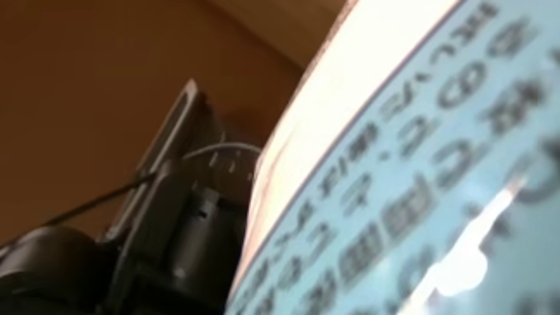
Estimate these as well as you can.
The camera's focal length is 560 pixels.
Work out how far the spot at (127, 77) is from the camera's viewpoint. Measure in inches. Answer in a sentence.
Judging by eye, the spot at (127, 77) is 36.5 inches from the camera.
the spot at (78, 92) further than 54 inches from cam
no
Note to self: check how much farther the spot at (52, 111) is from the camera than the spot at (235, 168). Measure in inches. Answer in a sentence.
The additional distance from the camera to the spot at (52, 111), beyond the spot at (235, 168), is 11.4 inches.
